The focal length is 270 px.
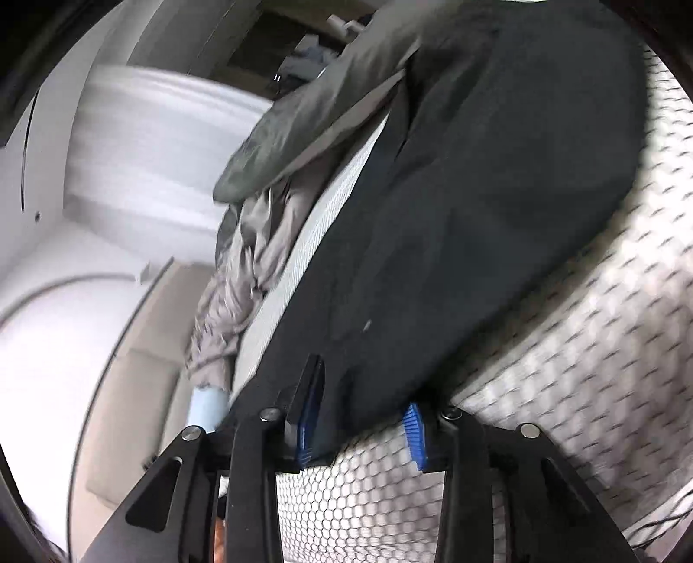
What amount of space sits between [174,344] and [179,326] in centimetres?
15.5

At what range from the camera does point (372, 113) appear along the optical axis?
0.437m

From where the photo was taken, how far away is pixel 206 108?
1.168 m

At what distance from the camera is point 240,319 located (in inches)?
35.31

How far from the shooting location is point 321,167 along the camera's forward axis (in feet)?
2.050

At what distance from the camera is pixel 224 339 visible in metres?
0.961

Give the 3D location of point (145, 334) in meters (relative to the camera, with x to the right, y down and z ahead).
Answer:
(-1.390, 0.248, 1.340)

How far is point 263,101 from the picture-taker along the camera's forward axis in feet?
4.106

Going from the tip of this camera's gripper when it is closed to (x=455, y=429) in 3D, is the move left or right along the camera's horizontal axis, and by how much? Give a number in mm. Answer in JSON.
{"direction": "right", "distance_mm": 30}

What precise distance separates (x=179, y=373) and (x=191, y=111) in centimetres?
166.5

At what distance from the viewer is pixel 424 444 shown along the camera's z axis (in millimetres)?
70

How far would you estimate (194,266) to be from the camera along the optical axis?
6.544 ft

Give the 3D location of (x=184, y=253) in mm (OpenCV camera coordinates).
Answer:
(-1438, -369, 1884)

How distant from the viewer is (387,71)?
1.116 ft

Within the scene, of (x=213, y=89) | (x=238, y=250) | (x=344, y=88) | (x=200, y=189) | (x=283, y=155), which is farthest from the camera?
(x=200, y=189)

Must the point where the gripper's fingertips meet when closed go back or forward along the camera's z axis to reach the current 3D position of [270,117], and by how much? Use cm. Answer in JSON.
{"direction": "forward", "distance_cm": 48.0}

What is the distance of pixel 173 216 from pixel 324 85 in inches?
73.13

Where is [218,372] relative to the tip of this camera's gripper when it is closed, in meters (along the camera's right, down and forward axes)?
(-0.533, 0.255, 0.776)

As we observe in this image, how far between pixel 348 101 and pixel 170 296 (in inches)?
74.82

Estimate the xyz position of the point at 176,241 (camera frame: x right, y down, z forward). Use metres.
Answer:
(-1.457, -0.449, 1.781)

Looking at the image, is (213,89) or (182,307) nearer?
(213,89)

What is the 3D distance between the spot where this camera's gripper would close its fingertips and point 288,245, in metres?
0.641

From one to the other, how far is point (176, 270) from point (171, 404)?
117.1cm

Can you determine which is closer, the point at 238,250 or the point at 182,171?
the point at 238,250

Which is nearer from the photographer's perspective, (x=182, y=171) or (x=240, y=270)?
(x=240, y=270)

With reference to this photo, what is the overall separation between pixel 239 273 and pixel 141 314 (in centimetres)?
131.0

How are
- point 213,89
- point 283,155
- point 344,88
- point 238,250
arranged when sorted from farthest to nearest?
point 213,89, point 238,250, point 283,155, point 344,88
